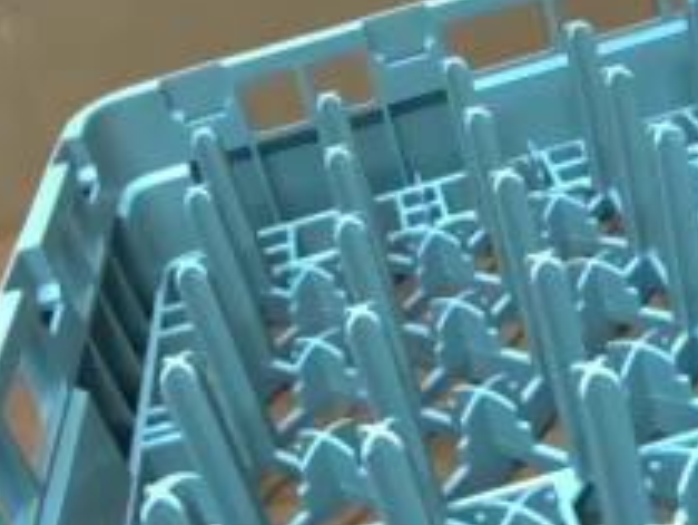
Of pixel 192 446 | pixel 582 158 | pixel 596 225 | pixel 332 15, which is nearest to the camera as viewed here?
pixel 192 446

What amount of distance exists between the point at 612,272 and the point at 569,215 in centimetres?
5.4

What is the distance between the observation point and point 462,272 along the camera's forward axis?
435 millimetres

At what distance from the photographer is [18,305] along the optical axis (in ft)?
1.125

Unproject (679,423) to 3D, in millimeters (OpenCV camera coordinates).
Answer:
(103, 49, 339)

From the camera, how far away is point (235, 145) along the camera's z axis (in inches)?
19.24

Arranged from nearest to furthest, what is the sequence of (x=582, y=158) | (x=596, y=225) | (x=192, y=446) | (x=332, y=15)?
1. (x=192, y=446)
2. (x=596, y=225)
3. (x=582, y=158)
4. (x=332, y=15)

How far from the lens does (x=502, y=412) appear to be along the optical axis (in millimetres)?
349

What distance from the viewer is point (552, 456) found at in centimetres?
34.2

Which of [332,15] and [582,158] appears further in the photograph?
[332,15]

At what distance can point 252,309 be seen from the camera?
44.7 centimetres

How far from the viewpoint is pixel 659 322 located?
1.260ft

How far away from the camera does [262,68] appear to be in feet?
1.561

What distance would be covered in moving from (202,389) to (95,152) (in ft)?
0.635

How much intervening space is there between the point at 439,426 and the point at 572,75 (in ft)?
0.577

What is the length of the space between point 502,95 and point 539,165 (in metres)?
0.036

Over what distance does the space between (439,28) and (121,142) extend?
5.84 inches

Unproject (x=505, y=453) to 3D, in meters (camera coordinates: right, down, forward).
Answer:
(0.050, 0.060, 0.352)

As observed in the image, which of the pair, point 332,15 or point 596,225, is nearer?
point 596,225

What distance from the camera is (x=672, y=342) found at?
1.249 ft

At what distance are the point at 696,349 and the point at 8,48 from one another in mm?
402

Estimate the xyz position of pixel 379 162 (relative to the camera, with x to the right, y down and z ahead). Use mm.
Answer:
(14, -47, 496)

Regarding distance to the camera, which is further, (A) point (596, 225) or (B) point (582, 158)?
(B) point (582, 158)
